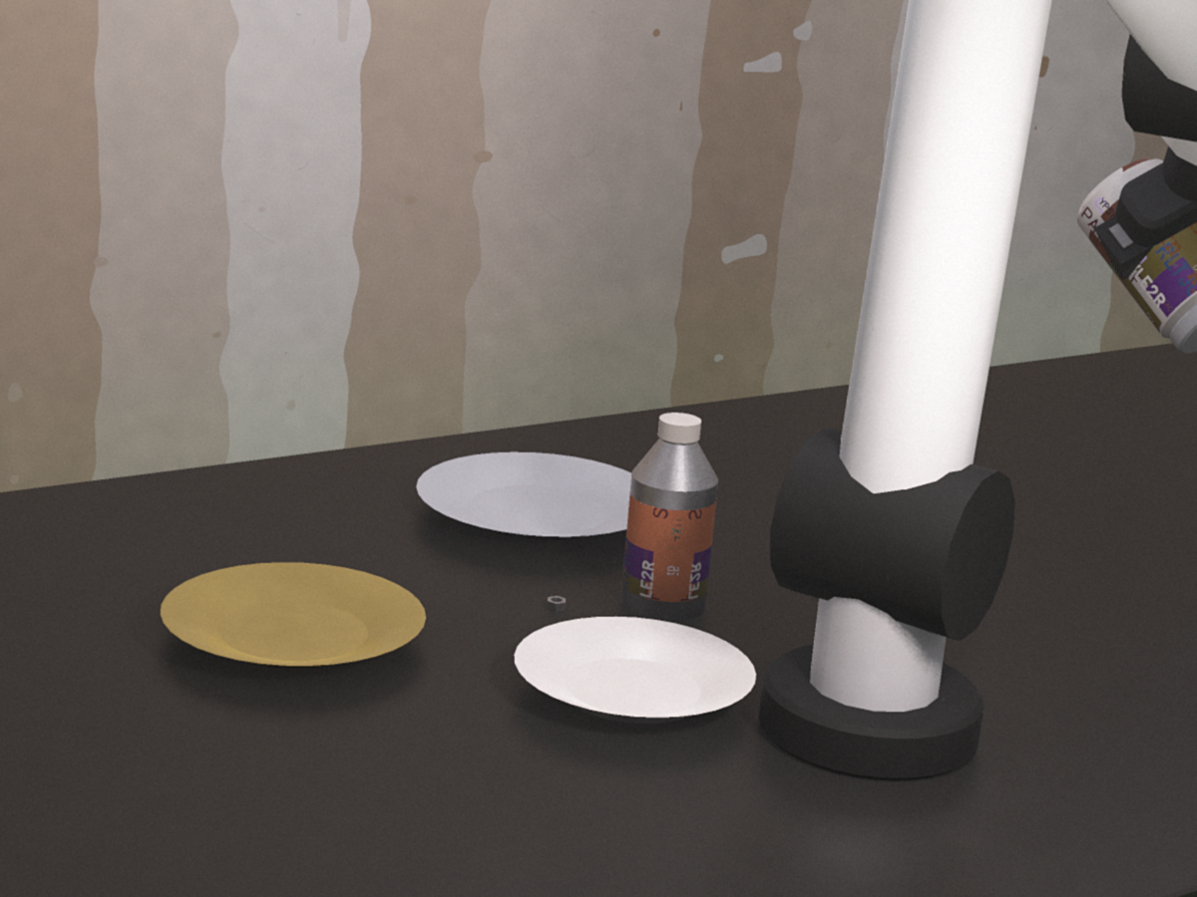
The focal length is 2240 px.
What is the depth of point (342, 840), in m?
1.271
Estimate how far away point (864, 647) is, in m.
1.400
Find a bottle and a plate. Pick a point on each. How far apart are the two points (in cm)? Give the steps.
Bottle: at (670, 525), depth ≈ 159.0 cm
Plate: at (292, 614), depth ≈ 156.1 cm
Gap in the image plane ≈ 27.1 cm
Depth gap = 159.0 − 156.1 = 2.9 cm
Total distance = √(gap in the image plane² + depth gap²) = √(27.1² + 2.9²) = 27.3 cm
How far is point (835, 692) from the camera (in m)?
1.419
